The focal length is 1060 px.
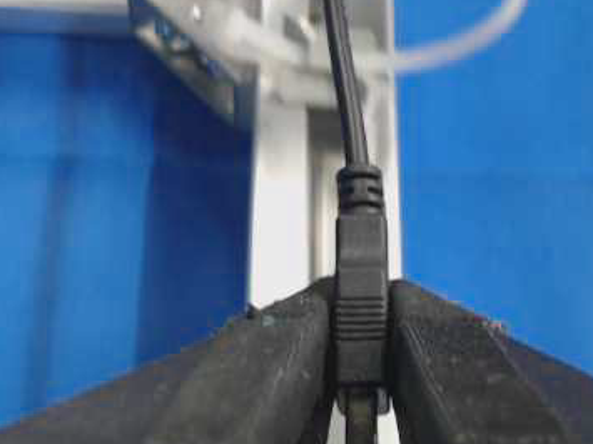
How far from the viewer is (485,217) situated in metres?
0.241

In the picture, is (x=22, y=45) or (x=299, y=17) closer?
(x=299, y=17)

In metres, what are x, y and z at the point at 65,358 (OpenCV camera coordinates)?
(-0.046, 0.028, 0.216)

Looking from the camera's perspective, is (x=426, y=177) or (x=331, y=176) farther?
(x=426, y=177)

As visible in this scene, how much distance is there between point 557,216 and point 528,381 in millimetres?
153

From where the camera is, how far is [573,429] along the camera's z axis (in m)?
0.080

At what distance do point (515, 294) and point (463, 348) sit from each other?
0.405 ft

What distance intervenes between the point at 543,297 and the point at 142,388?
15.4cm

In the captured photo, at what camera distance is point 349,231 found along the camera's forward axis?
0.156m

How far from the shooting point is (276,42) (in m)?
0.217

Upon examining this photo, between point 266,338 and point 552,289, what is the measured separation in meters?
0.131

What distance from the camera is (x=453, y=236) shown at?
238 mm

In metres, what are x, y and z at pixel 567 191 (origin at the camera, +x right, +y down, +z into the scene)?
(0.063, -0.007, 0.247)

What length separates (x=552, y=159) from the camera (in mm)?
251

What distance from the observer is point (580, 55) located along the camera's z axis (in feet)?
0.880

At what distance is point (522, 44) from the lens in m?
0.268

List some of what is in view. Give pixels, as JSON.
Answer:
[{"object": "wire", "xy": [353, 92]}]

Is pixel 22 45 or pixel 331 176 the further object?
pixel 22 45
